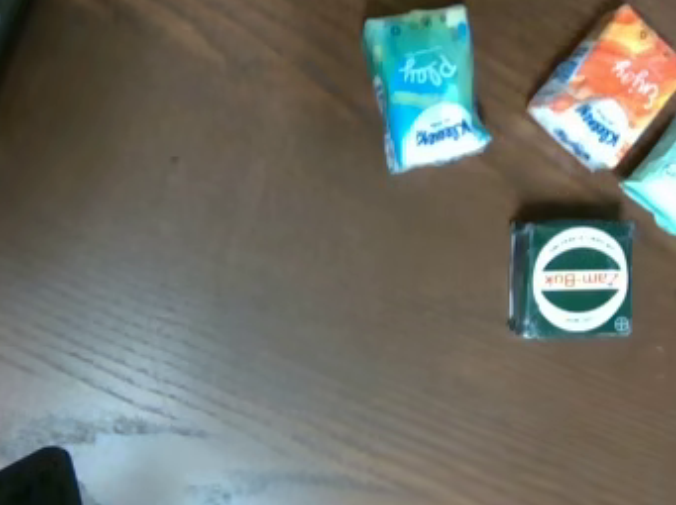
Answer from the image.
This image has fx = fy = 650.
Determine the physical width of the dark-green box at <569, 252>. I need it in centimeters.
6.5 cm
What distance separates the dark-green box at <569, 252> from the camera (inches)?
13.4 in
